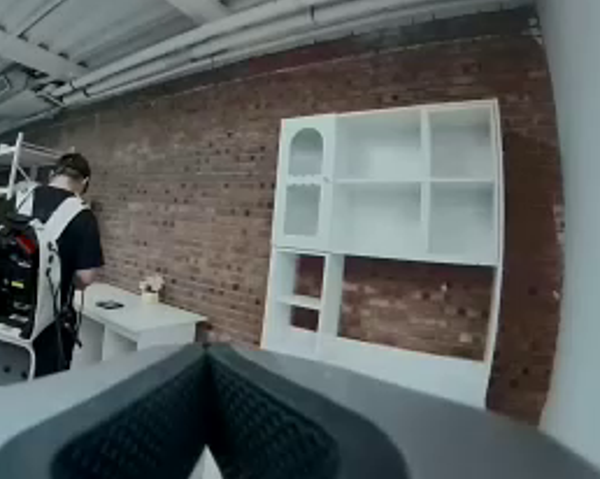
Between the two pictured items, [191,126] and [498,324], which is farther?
[191,126]

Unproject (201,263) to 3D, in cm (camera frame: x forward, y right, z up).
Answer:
(226.3, -64.4, -17.4)

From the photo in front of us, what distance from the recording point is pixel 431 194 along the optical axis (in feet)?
5.13

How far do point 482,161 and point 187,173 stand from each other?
6.031 feet

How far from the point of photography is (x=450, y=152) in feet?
5.23

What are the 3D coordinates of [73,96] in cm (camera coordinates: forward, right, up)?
(269.8, -216.7, 134.8)

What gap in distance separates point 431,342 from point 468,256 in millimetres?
525

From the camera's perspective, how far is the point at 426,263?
171.0 cm

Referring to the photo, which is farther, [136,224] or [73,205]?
[136,224]

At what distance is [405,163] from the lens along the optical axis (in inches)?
65.69

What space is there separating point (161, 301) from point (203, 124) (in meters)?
1.32

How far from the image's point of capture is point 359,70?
185.6 centimetres

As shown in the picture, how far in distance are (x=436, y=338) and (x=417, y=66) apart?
1.36 metres

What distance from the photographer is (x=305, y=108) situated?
1.99 metres

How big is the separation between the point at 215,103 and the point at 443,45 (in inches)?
59.65

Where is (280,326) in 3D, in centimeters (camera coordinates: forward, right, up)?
(181.3, -9.3, -44.8)

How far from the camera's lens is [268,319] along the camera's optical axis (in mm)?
1717

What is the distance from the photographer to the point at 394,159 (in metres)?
1.70

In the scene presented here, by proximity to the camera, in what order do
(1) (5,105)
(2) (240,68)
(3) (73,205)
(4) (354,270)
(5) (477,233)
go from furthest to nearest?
(1) (5,105)
(2) (240,68)
(4) (354,270)
(5) (477,233)
(3) (73,205)

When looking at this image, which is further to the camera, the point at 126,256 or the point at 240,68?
the point at 126,256

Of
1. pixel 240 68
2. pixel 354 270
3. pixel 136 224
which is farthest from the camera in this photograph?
pixel 136 224

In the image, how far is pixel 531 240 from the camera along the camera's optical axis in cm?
150.8

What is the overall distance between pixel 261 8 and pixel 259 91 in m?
0.59
